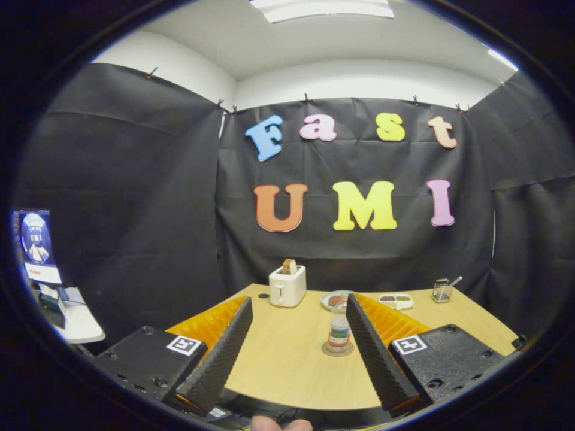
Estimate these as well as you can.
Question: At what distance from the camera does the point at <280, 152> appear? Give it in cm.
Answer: It's 113.6 cm away.

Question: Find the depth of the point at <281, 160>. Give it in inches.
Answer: It's about 44.4 in away.

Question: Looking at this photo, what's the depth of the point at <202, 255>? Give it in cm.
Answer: Roughly 102.2 cm from the viewpoint.

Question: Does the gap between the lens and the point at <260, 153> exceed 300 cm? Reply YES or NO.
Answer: NO

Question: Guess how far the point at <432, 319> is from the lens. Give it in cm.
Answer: Approximately 44.4 cm.

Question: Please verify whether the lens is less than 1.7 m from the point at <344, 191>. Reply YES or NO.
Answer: YES

